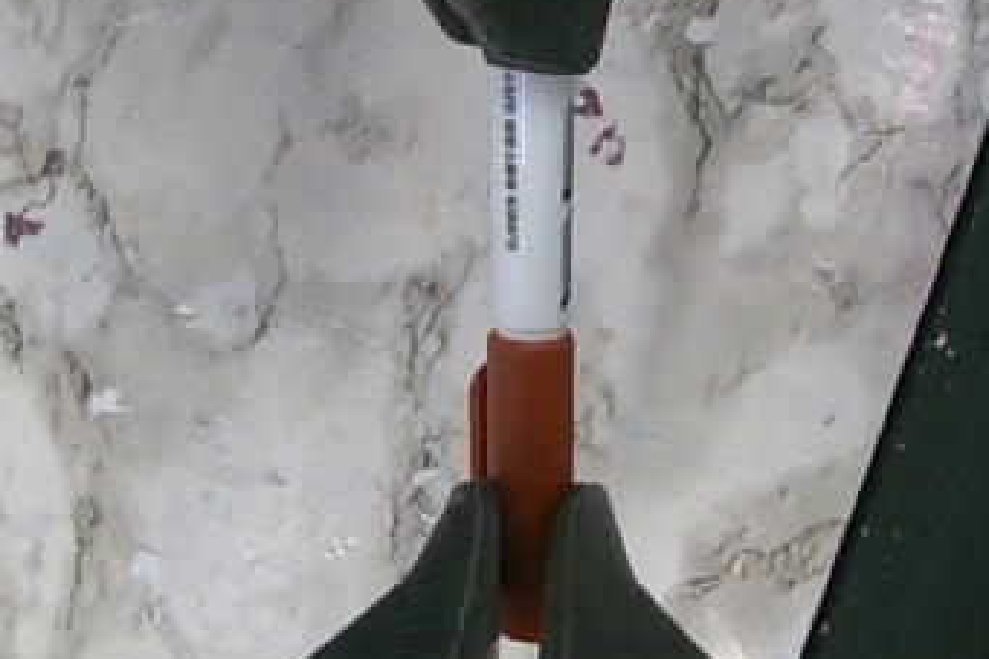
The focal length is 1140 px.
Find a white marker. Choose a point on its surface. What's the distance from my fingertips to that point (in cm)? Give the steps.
Where the fingertips would meet: at (538, 509), depth ≈ 14.9 cm
White marker: at (532, 105), depth ≈ 12.7 cm
Forward = object depth - fingertip depth = 12.7 - 14.9 = -2.2 cm
Right of the fingertips ≈ 0.0 cm
Down from the fingertips ≈ -4.8 cm
Distance = sqrt(forward^2 + right^2 + down^2) = sqrt((-2.2)^2 + 0.0^2 + (-4.8)^2) = 5.3 cm
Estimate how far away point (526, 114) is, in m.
0.127
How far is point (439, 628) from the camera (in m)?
0.095
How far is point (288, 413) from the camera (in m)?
0.269
